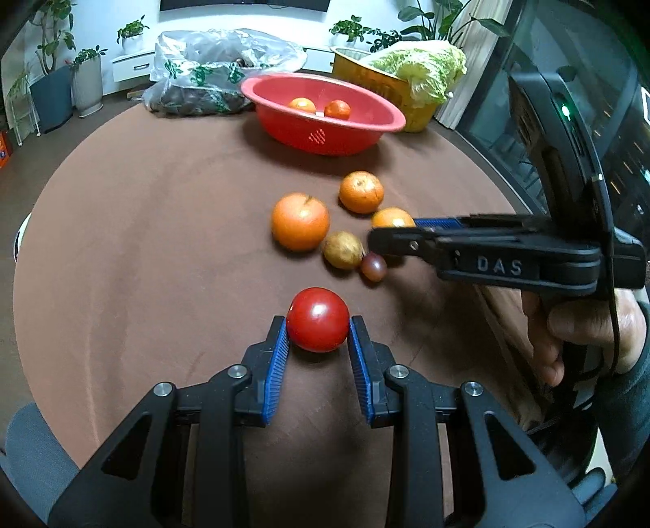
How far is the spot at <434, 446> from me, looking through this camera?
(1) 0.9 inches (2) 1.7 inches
2

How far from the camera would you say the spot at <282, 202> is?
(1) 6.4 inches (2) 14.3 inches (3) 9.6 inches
1

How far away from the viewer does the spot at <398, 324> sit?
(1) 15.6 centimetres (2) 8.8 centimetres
1

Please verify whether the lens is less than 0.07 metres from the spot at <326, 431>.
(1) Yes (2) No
2

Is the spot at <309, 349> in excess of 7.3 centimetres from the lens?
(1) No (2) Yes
2

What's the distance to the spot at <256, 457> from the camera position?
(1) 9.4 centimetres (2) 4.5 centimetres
1

